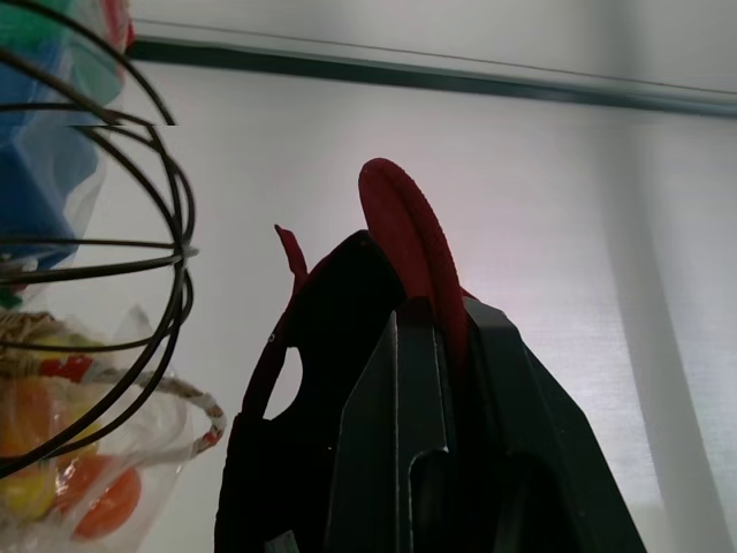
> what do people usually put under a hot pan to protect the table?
a trivet or heatproof mat
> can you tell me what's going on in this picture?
a dark gripper is up against a black and red cap in front of a pale surface, with curved dark wires and clear plastic bags of colourful things off to the left.
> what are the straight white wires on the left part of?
the wires there are dark and curved, not straight and white
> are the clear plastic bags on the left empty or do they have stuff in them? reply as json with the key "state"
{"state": "have stuff in them"}
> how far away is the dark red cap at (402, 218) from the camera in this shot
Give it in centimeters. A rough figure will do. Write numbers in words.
nine centimetres
